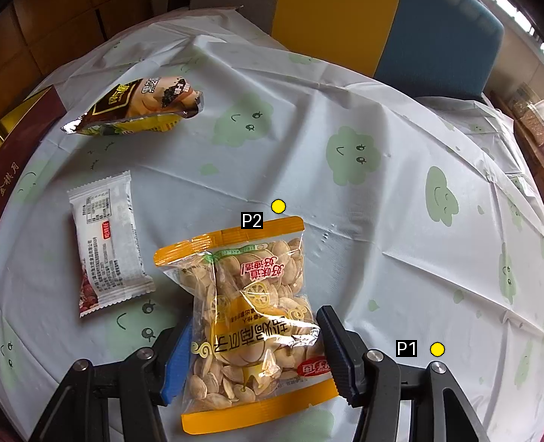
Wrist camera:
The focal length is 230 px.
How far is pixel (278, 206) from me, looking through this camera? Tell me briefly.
Along the camera's viewing axis, pixel (278, 206) is 14 cm out.
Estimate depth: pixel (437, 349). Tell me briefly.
From where the picture was taken, pixel (437, 349) is about 11 cm away.
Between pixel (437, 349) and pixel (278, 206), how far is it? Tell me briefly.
Measured in 3D, the distance from pixel (278, 206) to pixel (437, 349) is 15 cm.
